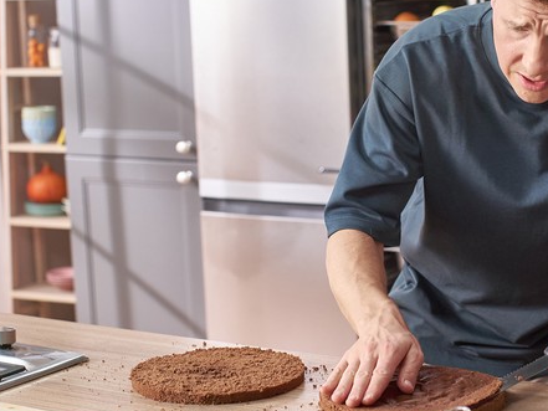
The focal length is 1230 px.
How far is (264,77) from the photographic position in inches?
157

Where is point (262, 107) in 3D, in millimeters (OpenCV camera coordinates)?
(-36, -320, 4021)

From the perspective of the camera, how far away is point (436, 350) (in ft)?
7.12

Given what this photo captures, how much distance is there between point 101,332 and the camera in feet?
7.28

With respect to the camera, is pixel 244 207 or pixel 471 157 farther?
pixel 244 207

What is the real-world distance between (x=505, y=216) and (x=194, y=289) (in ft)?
8.04

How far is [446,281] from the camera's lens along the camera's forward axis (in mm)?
2157

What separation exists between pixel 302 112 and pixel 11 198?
4.82 feet

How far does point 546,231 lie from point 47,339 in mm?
885

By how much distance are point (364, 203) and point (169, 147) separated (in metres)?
2.32

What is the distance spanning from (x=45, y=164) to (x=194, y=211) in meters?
0.87

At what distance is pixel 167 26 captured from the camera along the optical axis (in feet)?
14.0

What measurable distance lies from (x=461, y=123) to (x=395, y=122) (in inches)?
4.4

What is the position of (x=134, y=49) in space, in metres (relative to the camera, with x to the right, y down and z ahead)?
(-0.48, -0.54, 4.32)

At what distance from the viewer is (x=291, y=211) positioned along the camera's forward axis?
4.05 meters

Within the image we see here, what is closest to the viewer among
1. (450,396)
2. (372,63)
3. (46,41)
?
(450,396)

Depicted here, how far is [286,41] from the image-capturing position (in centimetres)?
393

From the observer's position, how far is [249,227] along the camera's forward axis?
162 inches

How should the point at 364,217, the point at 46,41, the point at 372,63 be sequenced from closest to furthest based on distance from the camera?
the point at 364,217
the point at 372,63
the point at 46,41

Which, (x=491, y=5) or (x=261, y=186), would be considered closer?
(x=491, y=5)

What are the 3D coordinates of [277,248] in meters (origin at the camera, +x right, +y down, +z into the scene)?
(0.01, 0.14, 4.07)

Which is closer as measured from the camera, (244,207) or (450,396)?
(450,396)

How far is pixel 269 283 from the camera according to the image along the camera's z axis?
13.5 ft
